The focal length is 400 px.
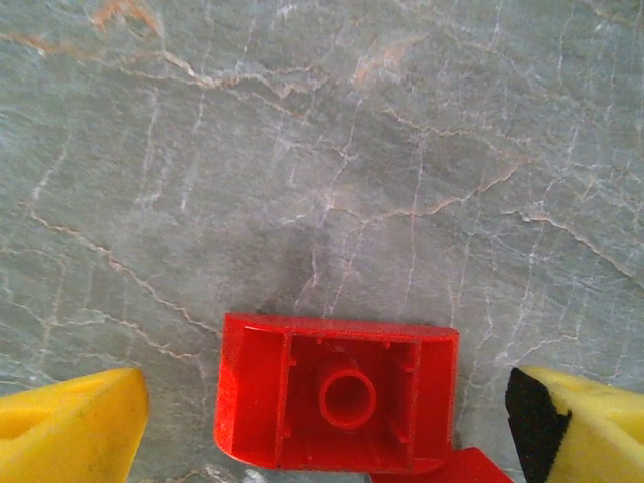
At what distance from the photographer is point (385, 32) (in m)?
0.119

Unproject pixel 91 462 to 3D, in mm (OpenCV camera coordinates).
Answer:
(-44, 42, 76)

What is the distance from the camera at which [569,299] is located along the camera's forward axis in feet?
0.395

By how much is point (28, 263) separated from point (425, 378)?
0.107 metres

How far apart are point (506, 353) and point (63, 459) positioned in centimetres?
11.2

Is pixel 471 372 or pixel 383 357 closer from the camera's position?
pixel 383 357

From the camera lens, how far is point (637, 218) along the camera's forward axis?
12.4cm

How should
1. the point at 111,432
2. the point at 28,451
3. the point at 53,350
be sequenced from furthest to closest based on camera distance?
the point at 53,350, the point at 111,432, the point at 28,451

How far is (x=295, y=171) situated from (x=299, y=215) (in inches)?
0.51

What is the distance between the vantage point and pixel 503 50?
0.401 ft

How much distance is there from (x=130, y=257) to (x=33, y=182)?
0.033 m

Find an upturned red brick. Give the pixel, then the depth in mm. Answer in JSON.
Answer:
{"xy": [337, 392], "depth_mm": 95}

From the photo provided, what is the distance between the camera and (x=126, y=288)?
10.9cm

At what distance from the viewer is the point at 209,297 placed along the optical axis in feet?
0.363

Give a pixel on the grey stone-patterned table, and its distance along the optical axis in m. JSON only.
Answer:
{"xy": [322, 151], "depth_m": 0.115}

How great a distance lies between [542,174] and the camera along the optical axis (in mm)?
122

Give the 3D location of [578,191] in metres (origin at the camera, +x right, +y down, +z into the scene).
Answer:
(0.081, -0.016, 0.122)

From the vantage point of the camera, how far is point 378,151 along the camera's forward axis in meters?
0.117

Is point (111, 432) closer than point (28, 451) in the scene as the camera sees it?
No
